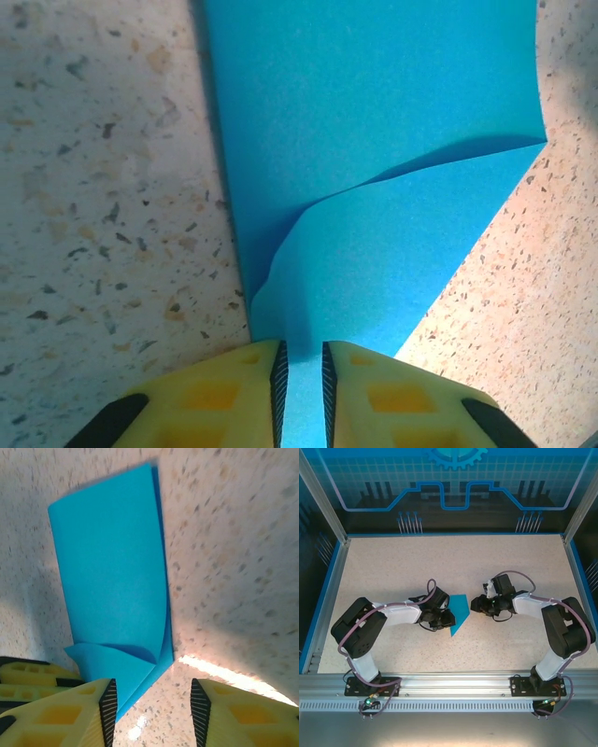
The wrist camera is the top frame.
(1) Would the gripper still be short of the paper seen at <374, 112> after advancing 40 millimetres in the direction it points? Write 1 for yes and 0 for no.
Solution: 0
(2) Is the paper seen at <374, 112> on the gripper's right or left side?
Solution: Right
